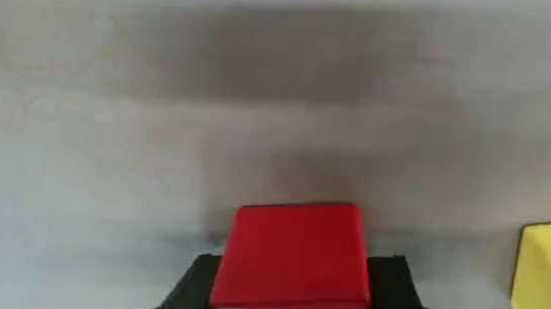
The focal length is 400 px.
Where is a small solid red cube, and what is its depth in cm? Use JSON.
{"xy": [290, 295], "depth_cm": 11.3}
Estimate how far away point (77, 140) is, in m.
0.146
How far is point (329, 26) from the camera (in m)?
0.128
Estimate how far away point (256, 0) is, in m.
0.124
